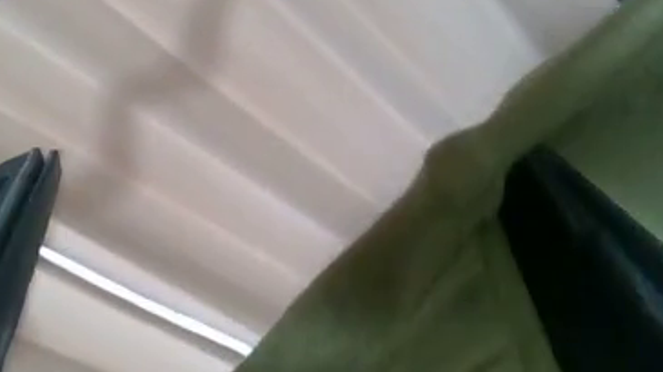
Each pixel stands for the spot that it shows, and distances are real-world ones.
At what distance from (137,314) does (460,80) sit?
1.889ft

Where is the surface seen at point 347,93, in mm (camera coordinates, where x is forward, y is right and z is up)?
(776, 17, 120)

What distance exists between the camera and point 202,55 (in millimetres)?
696

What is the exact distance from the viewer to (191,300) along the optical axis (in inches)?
28.29

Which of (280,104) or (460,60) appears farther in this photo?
(460,60)

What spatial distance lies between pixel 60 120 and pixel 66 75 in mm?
64

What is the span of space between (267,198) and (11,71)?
0.330 meters

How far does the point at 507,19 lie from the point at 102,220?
2.069 feet

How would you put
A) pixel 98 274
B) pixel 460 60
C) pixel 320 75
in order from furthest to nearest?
1. pixel 460 60
2. pixel 320 75
3. pixel 98 274

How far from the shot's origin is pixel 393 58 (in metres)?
0.852

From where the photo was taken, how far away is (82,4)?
1.944ft

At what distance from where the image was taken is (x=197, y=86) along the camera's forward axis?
706 millimetres

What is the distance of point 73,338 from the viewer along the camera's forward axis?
67.4 centimetres

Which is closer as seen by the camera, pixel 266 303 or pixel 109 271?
pixel 109 271

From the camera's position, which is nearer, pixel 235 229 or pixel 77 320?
pixel 77 320

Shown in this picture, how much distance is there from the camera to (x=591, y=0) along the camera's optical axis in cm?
99.2

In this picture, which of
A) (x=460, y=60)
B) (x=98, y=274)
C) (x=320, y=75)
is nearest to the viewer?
(x=98, y=274)

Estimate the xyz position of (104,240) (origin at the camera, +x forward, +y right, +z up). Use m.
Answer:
(0.634, -0.254, -0.060)

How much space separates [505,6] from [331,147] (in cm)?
32.2

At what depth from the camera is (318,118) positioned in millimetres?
792

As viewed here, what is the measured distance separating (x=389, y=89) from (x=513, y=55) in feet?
0.784

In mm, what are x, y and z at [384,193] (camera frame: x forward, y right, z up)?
(912, 74, -9)

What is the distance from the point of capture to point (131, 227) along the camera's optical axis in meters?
0.681
